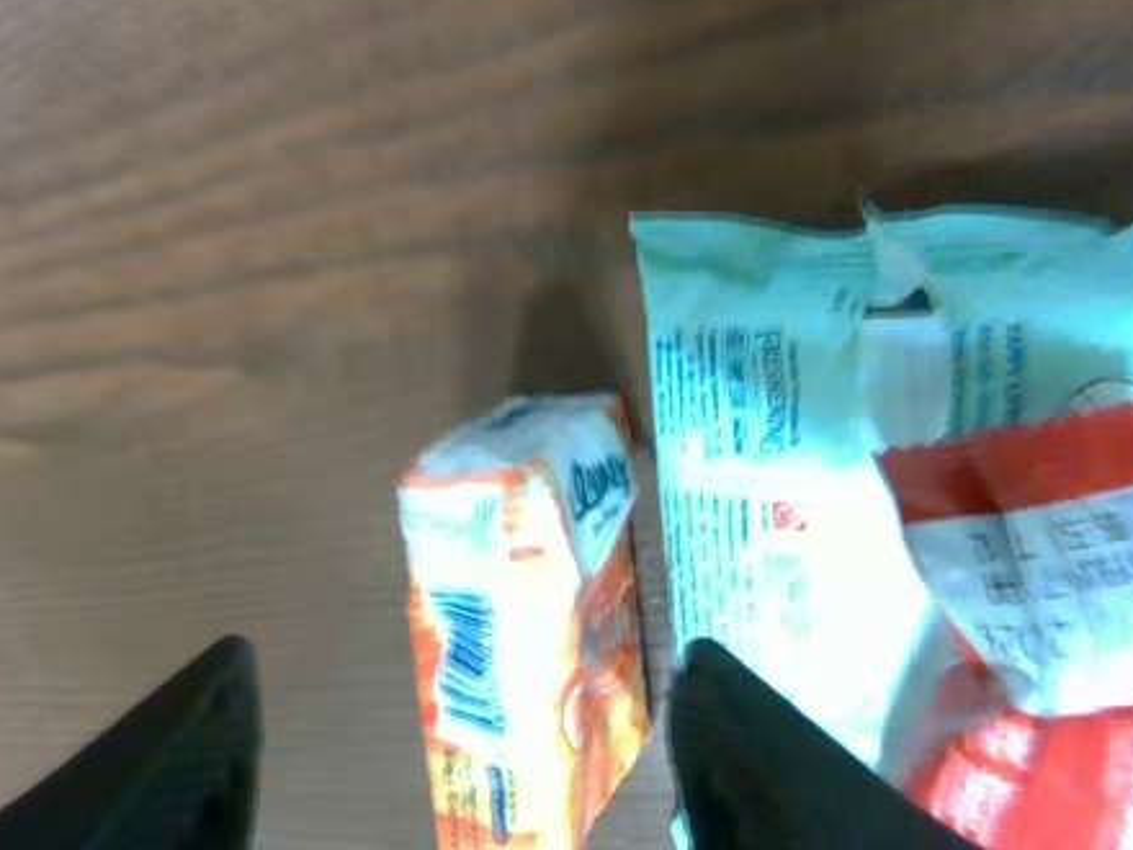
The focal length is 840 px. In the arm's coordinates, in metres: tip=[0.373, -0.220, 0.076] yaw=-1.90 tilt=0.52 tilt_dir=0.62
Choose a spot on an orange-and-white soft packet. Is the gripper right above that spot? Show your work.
Orange-and-white soft packet: pixel (516, 490)
Spot straight below the gripper: (543, 584)
Offset right in the image ≈ -0.003 m
Offset up in the image ≈ 0.015 m
Image right, in the arm's axes = (cos(yaw), sin(yaw)) = (cos(-1.90), sin(-1.90)) = (-0.323, -0.946)
Image up, in the arm's axes = (-sin(yaw), cos(yaw)) = (0.946, -0.323)
Move = offset right × image right + offset up × image up = -0.003 × (-0.323, -0.946) + 0.015 × (0.946, -0.323) = (0.015, -0.002) m
New position = tip + move = (0.373, -0.220) + (0.015, -0.002) = (0.388, -0.222) m
Length of the move = √(0.015² + (-0.002)²) = 0.015 m
Lined up (within 0.02 m)? 0.015 < 0.02, so yes
